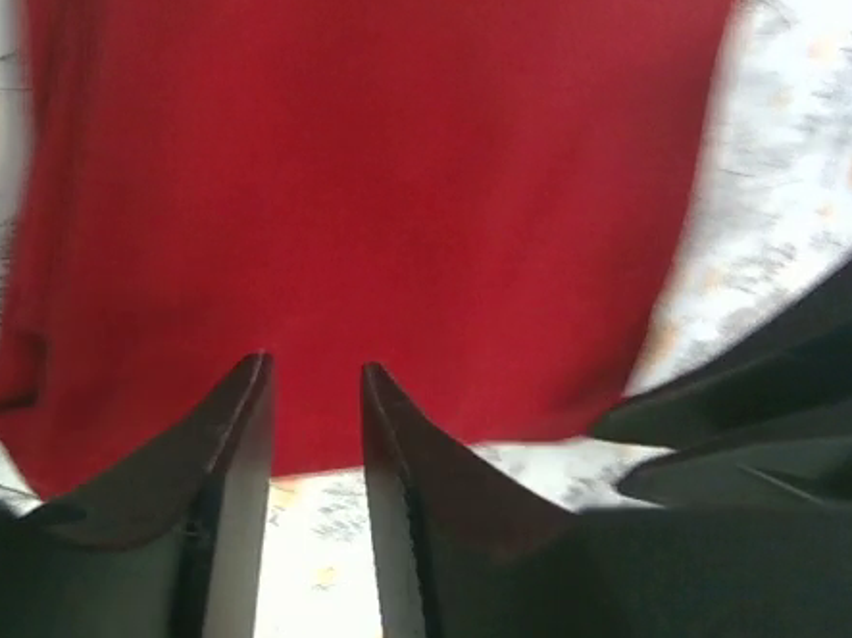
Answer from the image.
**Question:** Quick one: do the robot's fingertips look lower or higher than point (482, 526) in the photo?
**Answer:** higher

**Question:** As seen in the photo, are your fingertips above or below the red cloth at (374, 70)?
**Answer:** below

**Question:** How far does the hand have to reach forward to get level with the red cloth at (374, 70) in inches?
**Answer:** 3.5

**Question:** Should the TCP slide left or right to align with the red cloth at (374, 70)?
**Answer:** right

